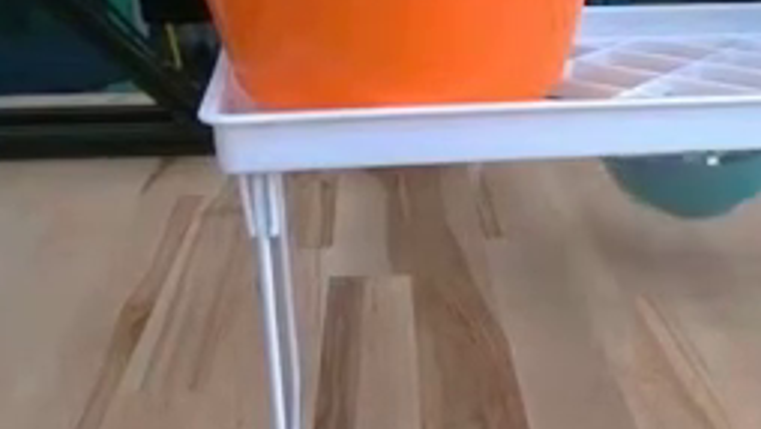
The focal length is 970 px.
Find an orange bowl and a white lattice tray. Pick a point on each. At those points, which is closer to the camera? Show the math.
Orange bowl: at (355, 25), depth ≈ 25.7 cm
White lattice tray: at (645, 70), depth ≈ 32.9 cm
Compare the depths: 25.7 < 32.9
Closer to the camera: orange bowl
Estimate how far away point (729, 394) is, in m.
0.42
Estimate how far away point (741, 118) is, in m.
0.27
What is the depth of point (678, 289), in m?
0.52
